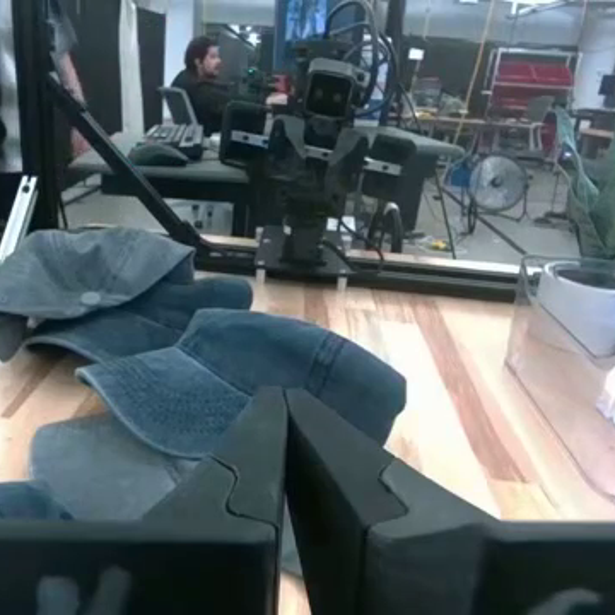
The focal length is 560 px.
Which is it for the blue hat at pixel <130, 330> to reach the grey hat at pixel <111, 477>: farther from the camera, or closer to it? closer
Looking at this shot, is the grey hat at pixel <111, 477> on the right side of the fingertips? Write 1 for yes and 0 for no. 0
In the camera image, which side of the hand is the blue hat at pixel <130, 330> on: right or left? left
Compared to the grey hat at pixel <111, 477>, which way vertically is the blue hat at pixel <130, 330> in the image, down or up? up
